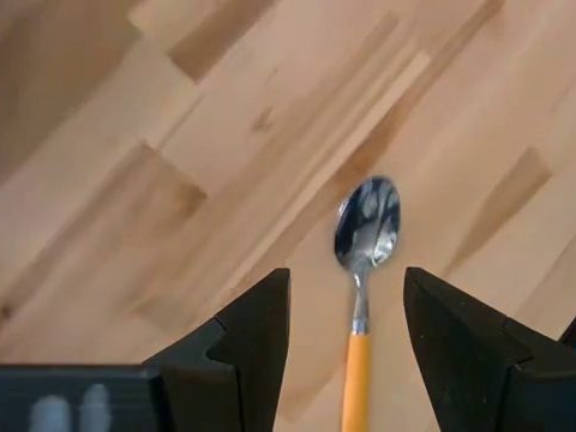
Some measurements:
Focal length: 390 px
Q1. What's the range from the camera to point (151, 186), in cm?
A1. 21.0 centimetres

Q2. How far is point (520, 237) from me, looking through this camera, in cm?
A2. 27.0 centimetres

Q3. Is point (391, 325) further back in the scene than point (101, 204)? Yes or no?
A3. yes

